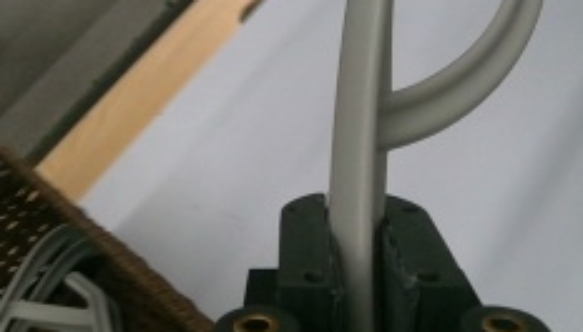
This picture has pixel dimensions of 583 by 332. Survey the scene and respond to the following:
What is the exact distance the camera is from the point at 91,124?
0.52 m

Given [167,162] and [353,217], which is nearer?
[353,217]

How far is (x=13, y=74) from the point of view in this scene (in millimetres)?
1656

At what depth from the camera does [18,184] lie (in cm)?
33.8

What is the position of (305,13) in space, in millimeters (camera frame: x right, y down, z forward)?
(12, -130, 480)

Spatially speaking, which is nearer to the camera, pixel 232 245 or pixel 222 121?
pixel 232 245

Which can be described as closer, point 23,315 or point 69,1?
point 23,315

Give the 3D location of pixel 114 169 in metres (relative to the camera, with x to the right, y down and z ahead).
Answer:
(-0.145, 0.004, 0.449)

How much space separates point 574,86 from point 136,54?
4.390ft

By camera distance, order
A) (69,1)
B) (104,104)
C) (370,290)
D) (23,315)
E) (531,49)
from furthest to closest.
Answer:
1. (69,1)
2. (104,104)
3. (531,49)
4. (23,315)
5. (370,290)

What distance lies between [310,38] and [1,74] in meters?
1.51

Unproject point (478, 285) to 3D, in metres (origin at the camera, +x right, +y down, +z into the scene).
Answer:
(0.109, 0.069, 0.311)

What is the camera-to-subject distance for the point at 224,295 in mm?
356

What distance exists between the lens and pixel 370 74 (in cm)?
9.7

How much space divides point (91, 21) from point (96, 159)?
1.32 metres

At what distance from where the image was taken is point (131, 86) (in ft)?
1.74

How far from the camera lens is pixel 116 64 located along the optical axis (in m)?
1.53

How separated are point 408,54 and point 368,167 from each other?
0.35 meters

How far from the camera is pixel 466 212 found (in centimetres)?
33.8

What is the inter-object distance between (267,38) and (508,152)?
22.7 centimetres

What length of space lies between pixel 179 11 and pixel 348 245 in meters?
1.58

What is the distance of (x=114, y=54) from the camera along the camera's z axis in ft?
5.10

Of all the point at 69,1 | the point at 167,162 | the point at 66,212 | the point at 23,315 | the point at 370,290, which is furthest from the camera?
the point at 69,1
